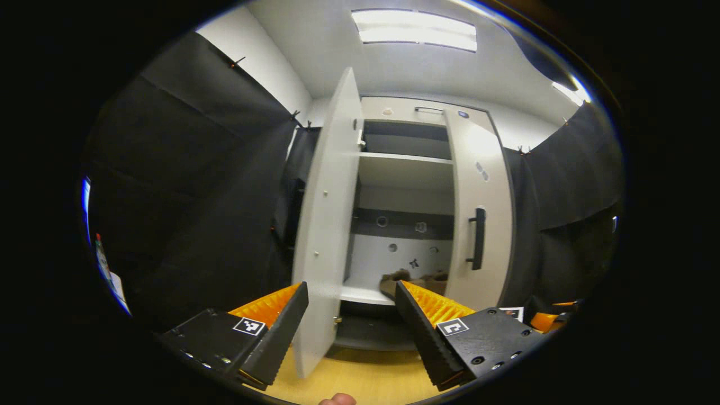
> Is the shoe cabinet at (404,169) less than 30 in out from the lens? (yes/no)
Yes.
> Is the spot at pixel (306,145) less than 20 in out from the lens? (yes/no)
No.
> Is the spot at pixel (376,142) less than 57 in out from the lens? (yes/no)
Yes.
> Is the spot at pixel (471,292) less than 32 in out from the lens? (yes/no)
Yes.
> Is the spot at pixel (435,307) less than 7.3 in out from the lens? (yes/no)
Yes.
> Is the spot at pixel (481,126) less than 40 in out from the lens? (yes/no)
Yes.
